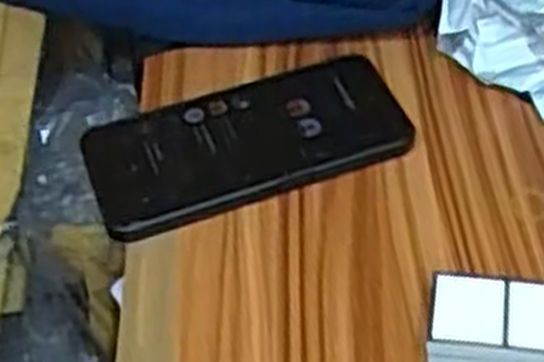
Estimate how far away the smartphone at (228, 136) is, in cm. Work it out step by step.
Edges: (92, 191), (394, 96)
Actual span parallel to the image plane ≈ 17.3 cm
Apparent span = √((394 - 92)² + (191 - 96)²) = 317 px
Focal length ≈ 1030 px
Distance = focal length · actual span / apparent span = 1030 · 17.3 / 317 = 56.2 cm
